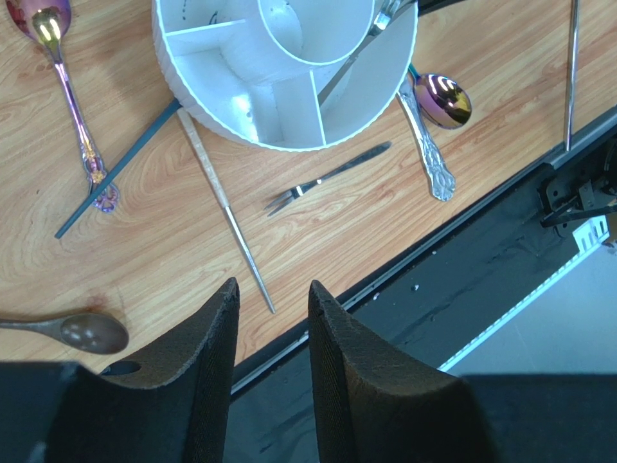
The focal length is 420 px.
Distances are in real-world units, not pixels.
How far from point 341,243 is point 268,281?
0.241 ft

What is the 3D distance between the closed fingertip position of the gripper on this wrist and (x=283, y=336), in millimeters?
239

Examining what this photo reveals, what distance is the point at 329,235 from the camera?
0.370m

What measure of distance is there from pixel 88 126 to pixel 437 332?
0.370m

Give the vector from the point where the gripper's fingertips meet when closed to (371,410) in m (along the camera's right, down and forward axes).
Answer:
(0.020, 0.000, -0.102)

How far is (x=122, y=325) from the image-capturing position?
0.314 metres

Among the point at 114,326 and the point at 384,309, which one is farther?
the point at 384,309

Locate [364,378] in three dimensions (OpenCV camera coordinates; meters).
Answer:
(0.009, 0.023, 0.066)

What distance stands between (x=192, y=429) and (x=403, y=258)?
14.44 inches

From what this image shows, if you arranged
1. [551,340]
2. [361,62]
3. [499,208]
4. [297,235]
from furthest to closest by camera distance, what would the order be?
[551,340] → [499,208] → [297,235] → [361,62]

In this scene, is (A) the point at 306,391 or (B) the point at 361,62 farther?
(A) the point at 306,391

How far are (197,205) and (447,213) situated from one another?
0.238 metres

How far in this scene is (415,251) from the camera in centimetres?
41.4

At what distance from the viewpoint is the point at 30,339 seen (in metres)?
0.291

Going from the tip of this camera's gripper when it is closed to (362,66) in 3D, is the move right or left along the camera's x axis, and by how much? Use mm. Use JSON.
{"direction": "right", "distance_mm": 48}

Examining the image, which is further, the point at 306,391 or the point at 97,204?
the point at 306,391

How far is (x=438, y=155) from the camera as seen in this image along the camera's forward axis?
1.291ft

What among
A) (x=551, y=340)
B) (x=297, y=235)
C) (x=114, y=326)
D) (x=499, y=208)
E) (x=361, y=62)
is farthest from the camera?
(x=551, y=340)

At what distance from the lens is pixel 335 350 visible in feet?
0.283

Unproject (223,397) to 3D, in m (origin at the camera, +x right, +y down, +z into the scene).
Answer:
(-0.019, 0.037, 0.092)

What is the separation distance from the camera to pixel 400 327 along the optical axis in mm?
418

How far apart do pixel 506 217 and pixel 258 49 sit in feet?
1.077

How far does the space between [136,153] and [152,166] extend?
0.015 m

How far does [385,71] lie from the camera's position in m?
0.266

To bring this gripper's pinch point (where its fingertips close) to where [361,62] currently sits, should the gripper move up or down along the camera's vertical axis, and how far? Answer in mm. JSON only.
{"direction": "up", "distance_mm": 131}

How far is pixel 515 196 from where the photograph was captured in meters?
0.441

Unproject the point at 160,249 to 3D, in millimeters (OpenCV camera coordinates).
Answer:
(-114, 14, 315)
